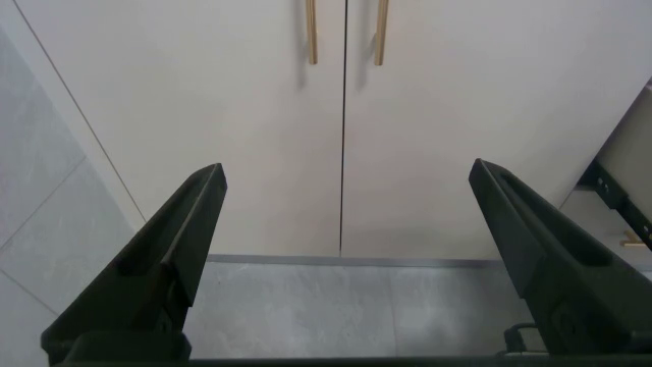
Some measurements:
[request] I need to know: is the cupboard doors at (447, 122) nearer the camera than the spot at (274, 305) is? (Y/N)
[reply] Y
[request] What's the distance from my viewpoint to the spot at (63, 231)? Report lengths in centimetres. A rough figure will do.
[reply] 53 centimetres
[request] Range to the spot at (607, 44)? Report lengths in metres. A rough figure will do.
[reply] 0.41 metres
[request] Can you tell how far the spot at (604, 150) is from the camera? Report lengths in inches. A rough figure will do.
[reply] 21 inches
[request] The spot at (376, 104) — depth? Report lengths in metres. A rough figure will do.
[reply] 0.48 metres
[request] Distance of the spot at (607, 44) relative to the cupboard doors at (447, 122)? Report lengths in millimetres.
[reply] 209 millimetres
